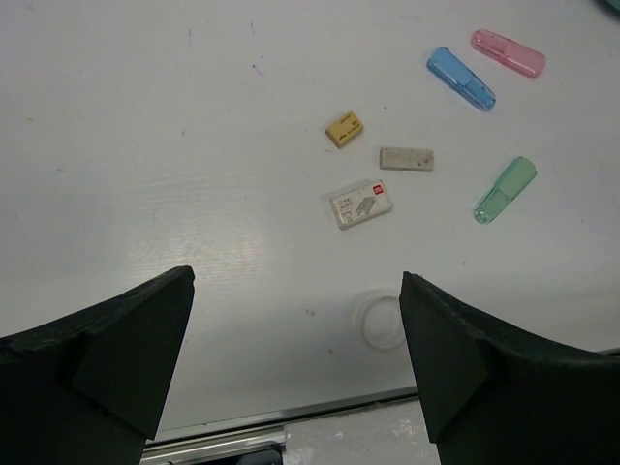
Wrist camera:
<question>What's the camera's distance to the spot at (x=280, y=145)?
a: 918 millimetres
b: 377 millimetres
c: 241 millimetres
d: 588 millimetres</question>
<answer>b: 377 millimetres</answer>
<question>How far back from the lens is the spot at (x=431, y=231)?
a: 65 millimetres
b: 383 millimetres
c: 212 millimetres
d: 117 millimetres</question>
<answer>b: 383 millimetres</answer>
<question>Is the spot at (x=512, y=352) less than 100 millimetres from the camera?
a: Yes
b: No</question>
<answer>a: Yes</answer>
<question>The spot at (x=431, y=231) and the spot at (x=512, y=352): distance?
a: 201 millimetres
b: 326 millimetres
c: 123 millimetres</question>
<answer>b: 326 millimetres</answer>
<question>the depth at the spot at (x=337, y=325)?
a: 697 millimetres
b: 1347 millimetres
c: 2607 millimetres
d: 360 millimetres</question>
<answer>d: 360 millimetres</answer>
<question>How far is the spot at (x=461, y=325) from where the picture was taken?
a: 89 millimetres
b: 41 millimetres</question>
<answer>a: 89 millimetres</answer>
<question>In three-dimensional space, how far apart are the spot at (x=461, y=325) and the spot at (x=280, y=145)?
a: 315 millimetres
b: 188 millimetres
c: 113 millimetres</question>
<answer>a: 315 millimetres</answer>
